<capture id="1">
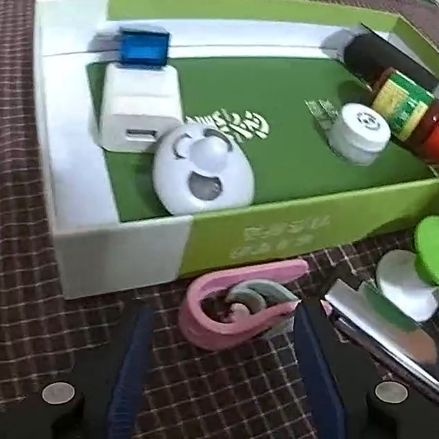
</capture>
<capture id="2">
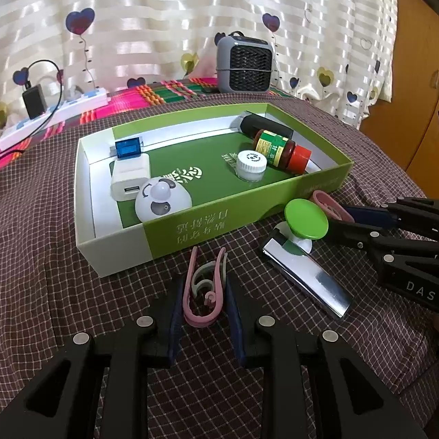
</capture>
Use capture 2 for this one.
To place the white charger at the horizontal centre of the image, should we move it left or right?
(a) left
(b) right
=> b
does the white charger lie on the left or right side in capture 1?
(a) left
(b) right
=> a
